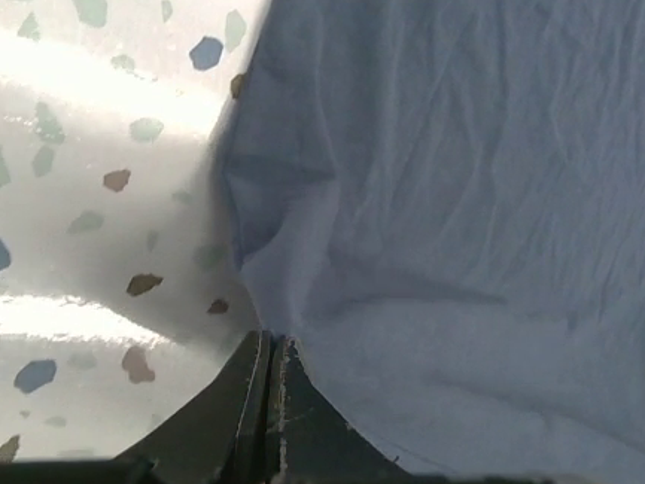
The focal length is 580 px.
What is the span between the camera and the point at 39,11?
0.650ft

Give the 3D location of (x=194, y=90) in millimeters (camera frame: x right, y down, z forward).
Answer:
(-53, -63, 238)

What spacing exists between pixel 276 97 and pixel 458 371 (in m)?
0.193

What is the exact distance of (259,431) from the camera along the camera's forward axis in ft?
0.279

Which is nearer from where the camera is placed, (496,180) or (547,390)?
(496,180)

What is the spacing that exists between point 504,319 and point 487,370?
0.034m

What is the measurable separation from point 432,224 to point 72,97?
191 mm

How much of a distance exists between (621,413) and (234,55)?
40.8 cm

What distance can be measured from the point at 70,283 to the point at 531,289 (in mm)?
288

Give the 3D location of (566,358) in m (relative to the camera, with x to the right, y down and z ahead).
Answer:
(0.176, 0.084, 0.422)

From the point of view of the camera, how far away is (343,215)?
0.282 meters

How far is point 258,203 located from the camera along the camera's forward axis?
0.256 metres

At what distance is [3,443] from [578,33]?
1.266 ft

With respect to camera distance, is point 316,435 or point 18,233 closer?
point 316,435

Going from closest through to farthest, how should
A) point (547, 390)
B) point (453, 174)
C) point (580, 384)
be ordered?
point (453, 174)
point (547, 390)
point (580, 384)

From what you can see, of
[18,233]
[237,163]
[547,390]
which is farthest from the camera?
[547,390]

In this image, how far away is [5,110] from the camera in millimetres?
198

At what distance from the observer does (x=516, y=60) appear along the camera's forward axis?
1.109ft

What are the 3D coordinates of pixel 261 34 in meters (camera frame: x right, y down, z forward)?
(-0.027, -0.090, 0.251)

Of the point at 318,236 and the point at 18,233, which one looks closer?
the point at 18,233

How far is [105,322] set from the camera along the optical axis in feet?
0.765

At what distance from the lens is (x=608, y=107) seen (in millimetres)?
409

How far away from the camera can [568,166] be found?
390 mm
